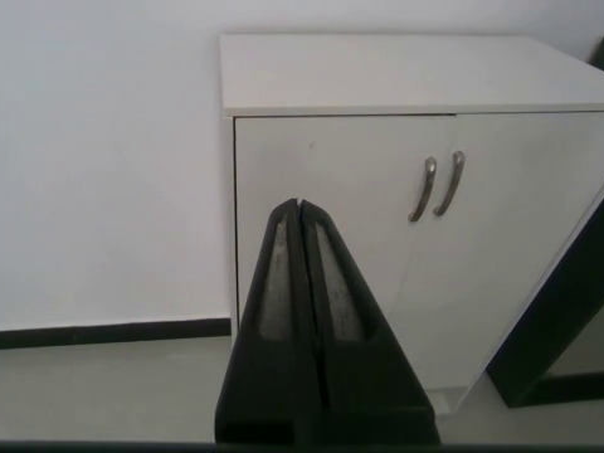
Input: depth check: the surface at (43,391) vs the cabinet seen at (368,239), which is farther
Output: the surface at (43,391)
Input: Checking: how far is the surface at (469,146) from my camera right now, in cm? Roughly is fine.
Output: 48 cm
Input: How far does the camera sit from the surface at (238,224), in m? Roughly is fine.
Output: 0.47 m
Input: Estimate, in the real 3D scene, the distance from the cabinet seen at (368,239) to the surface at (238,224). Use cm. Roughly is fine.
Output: 17 cm
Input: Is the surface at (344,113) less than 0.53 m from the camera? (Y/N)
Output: Y
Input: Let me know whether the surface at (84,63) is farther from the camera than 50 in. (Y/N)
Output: N
